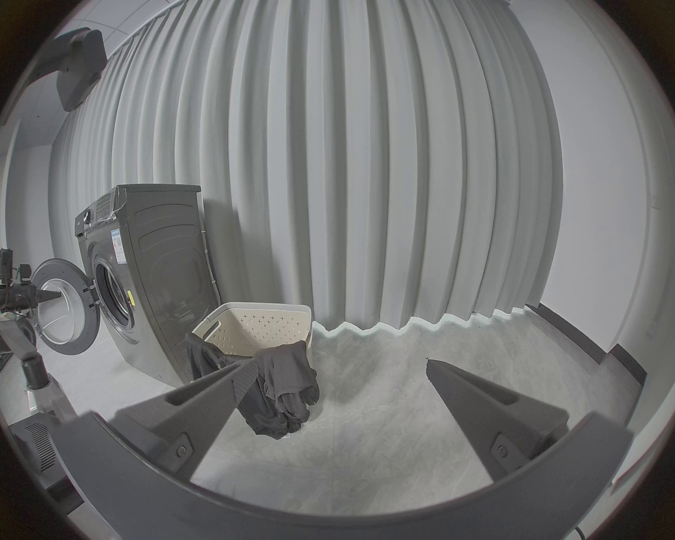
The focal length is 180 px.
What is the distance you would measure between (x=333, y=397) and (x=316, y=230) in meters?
0.75

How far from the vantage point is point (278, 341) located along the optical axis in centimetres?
71.6

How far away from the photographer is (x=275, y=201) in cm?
85.9

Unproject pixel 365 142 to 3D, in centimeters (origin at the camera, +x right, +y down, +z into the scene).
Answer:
(12.2, -57.3, 72.1)

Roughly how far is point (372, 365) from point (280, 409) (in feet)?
1.65

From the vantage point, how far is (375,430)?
502mm

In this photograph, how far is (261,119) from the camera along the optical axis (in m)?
0.72

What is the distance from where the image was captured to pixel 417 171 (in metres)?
0.74

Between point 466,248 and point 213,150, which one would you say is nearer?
point 213,150

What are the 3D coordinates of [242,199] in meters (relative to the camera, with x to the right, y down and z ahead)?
(-0.472, -0.344, 0.795)

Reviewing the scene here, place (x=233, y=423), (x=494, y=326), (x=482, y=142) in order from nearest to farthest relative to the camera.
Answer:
(x=233, y=423) < (x=482, y=142) < (x=494, y=326)

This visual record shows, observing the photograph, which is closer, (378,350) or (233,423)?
(233,423)

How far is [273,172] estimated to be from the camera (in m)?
0.81

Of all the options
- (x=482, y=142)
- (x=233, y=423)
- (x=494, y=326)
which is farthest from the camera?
(x=494, y=326)

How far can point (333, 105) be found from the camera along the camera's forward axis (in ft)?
2.18

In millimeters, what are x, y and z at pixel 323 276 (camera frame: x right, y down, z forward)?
(-81, 36, 943)

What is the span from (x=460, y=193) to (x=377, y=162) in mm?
440

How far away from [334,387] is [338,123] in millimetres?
1182

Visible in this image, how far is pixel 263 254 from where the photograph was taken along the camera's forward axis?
943 millimetres

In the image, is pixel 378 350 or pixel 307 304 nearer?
pixel 378 350

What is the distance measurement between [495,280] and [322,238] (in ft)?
3.58

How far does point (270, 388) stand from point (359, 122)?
1070mm

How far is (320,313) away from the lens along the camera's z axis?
1.04m
